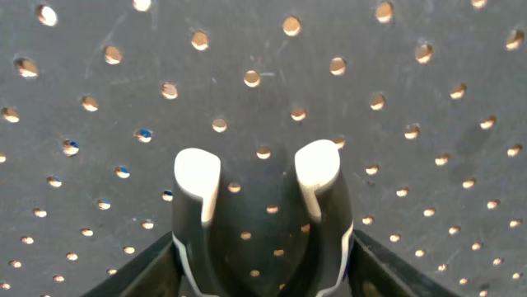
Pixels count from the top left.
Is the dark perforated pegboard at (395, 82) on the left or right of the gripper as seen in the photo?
Right.
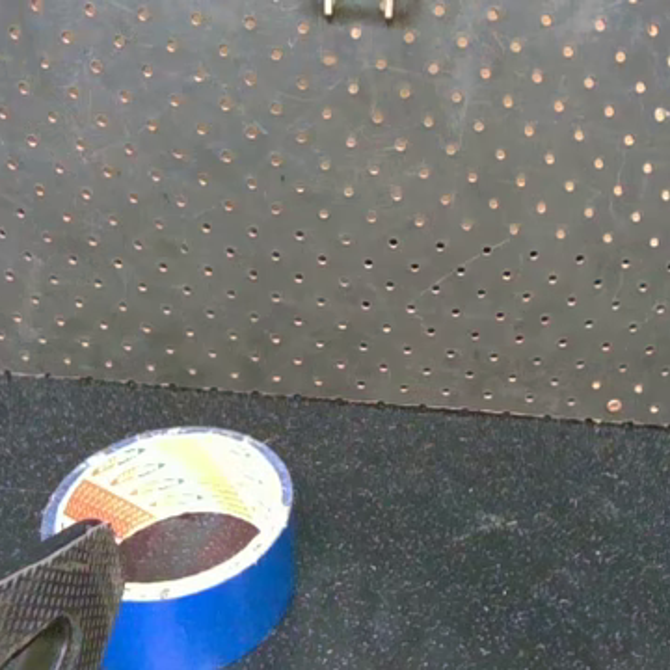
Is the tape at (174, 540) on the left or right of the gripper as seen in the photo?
Left.
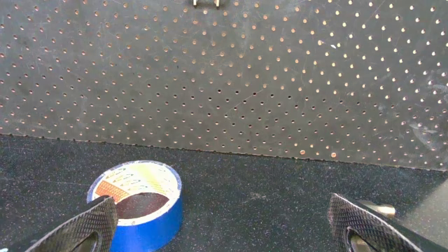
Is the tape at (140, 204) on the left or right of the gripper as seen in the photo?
Left.
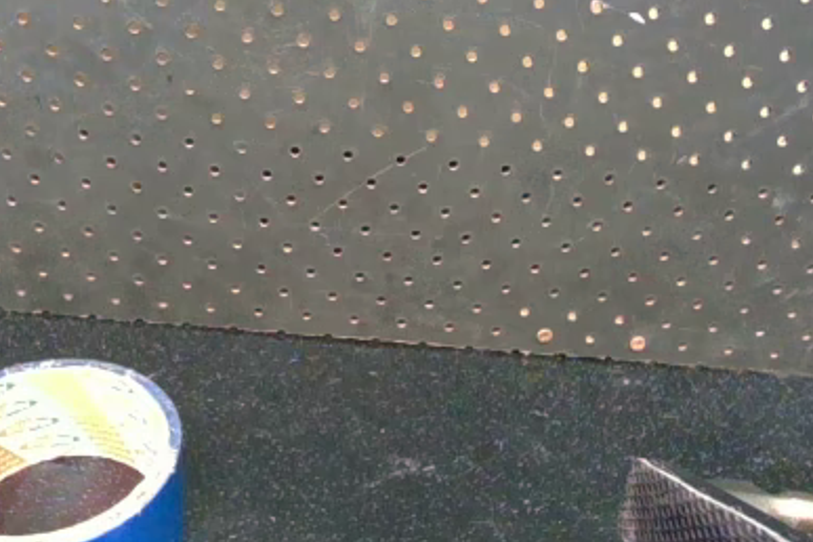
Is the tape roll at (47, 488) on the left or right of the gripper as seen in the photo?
Left.
